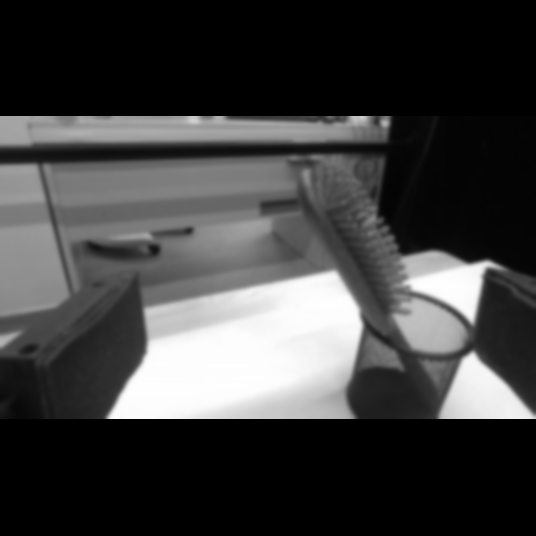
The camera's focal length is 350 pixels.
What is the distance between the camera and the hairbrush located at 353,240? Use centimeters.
Seen from the camera, the hairbrush located at 353,240 lies at a depth of 22 cm.
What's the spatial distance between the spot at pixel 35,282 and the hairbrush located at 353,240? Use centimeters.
The real-world distance between the spot at pixel 35,282 and the hairbrush located at 353,240 is approximately 140 cm.
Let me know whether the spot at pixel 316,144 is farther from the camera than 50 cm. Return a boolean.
True
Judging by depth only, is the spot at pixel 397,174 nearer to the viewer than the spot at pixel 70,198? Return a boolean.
False
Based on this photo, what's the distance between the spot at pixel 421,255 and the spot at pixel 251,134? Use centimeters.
The direct distance between the spot at pixel 421,255 and the spot at pixel 251,134 works out to 92 cm.
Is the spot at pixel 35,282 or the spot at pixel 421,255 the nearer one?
Looking at the spot at pixel 35,282 and the spot at pixel 421,255, what sits nearer the lens is the spot at pixel 421,255.
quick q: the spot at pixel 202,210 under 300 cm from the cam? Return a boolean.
True
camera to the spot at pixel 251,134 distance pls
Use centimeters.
The spot at pixel 251,134 has a depth from the camera of 135 cm.
